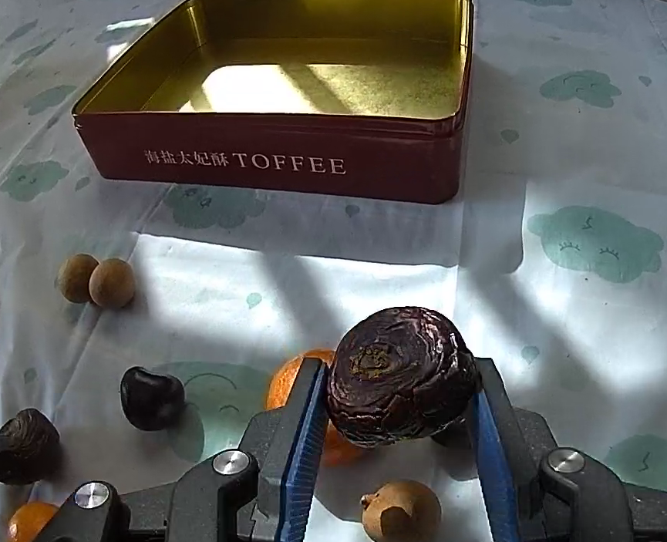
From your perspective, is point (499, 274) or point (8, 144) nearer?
point (499, 274)

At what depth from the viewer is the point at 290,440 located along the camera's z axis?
0.08m

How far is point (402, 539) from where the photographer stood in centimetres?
13.4

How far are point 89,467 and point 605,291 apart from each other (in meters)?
0.24

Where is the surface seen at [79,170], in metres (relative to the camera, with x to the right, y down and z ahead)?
(-0.183, -0.068, 0.300)

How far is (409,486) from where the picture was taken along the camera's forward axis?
140 mm

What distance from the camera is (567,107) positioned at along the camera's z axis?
27.2 centimetres

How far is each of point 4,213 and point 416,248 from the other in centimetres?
29.1

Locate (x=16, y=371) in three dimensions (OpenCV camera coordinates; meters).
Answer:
(-0.169, 0.054, 0.207)

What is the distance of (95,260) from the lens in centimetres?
22.7

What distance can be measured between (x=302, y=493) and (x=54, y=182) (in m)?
0.31

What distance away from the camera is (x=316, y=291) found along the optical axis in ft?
0.70

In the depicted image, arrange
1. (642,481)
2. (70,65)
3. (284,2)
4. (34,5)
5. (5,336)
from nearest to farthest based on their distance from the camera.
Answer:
(642,481), (5,336), (284,2), (70,65), (34,5)

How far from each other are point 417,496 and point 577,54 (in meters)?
0.34

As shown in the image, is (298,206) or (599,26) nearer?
(298,206)

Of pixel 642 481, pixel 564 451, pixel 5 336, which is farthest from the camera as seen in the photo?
pixel 5 336

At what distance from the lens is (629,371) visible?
167 mm

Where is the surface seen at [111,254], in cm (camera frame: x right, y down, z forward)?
(-12.5, -0.8, 24.6)

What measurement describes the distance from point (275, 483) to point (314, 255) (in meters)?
0.16

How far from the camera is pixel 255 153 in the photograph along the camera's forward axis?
237 millimetres

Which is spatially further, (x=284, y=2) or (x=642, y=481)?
(x=284, y=2)

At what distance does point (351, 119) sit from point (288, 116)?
1.18 inches

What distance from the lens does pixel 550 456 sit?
0.237ft
